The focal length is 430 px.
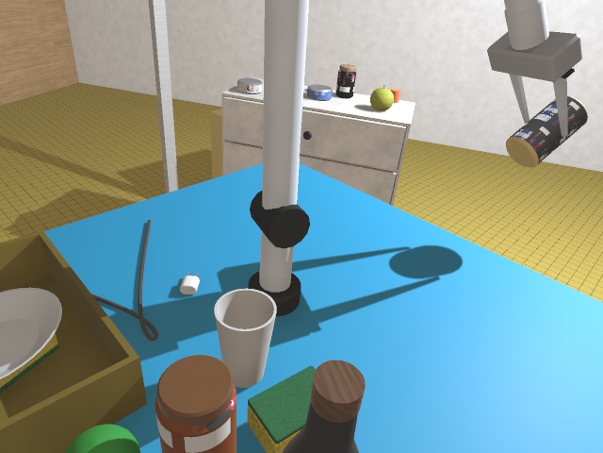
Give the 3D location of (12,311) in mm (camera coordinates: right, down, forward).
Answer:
(-344, 102, 512)

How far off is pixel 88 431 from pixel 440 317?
1.567ft

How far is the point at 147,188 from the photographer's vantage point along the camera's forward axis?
243.9cm

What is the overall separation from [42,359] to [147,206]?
0.391 meters

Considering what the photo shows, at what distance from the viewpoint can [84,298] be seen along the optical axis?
0.517 m

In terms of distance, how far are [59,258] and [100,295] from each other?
0.276ft

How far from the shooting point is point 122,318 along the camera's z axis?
587 millimetres

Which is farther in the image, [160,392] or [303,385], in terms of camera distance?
[303,385]

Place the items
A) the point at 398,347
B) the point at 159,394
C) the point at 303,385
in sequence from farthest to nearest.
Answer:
1. the point at 398,347
2. the point at 303,385
3. the point at 159,394

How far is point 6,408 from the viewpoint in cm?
45.9

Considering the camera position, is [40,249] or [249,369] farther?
[40,249]

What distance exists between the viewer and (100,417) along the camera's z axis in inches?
17.29

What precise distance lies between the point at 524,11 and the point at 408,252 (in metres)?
0.409

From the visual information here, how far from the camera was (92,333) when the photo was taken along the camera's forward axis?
0.546m

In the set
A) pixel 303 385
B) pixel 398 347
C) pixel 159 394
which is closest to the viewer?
pixel 159 394

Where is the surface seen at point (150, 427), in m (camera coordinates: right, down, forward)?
(-0.161, 0.214, 0.456)

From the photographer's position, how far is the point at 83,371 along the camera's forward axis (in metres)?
0.506

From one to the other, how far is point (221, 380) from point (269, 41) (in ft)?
1.079

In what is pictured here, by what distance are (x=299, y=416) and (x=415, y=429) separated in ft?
0.461

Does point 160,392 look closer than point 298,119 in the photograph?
Yes

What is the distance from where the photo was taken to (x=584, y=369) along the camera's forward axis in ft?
1.898

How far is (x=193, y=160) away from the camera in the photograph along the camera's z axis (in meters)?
2.814

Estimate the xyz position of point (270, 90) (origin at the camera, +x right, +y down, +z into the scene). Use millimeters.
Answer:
(-33, -147, 464)
